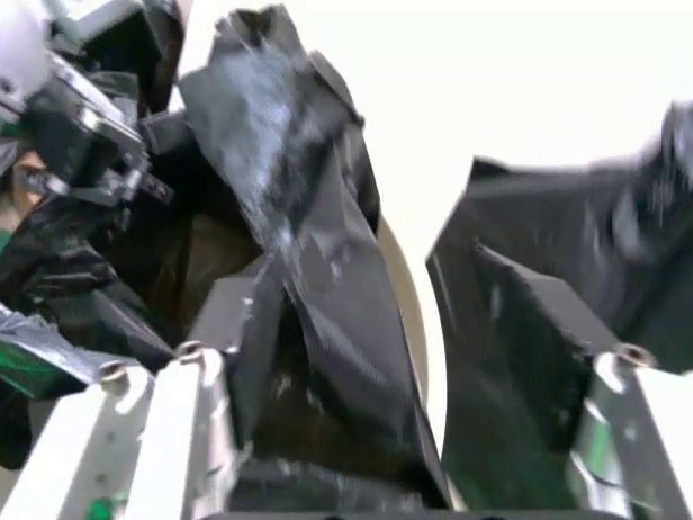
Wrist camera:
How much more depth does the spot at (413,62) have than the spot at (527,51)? Approximately 7.2 cm.
